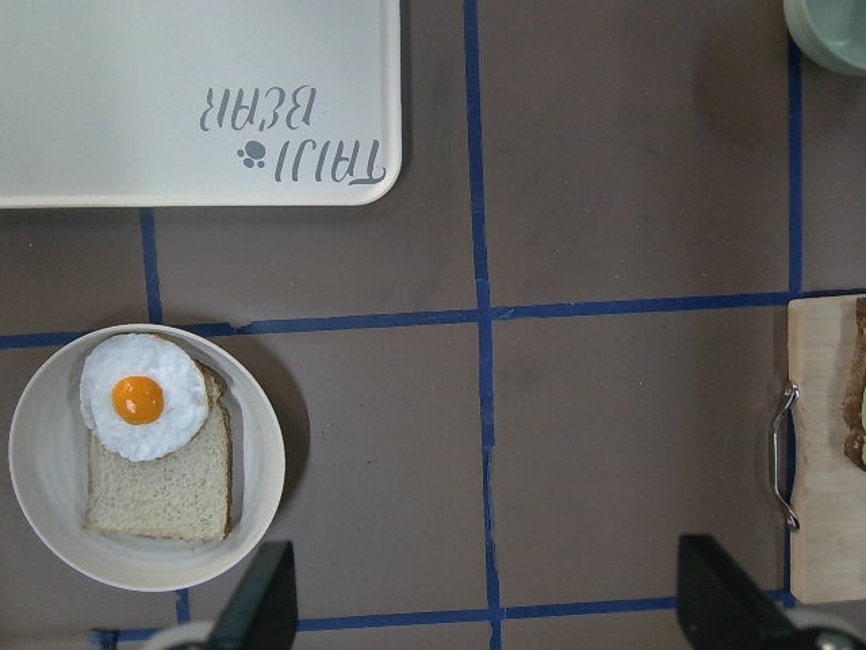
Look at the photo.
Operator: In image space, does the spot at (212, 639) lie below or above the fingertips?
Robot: below
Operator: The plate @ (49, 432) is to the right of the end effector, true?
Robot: no
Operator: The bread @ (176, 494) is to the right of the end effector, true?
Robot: no
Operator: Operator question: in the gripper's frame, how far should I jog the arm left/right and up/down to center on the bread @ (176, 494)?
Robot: left by 20.6 cm; down by 10.2 cm
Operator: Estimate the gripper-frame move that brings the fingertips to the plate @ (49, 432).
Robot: left by 30.2 cm; down by 5.7 cm; forward by 30.4 cm
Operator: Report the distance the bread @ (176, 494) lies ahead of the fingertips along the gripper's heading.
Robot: about 29.8 cm
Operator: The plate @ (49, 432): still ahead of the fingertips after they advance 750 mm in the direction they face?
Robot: no
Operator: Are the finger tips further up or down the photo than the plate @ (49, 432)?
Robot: down
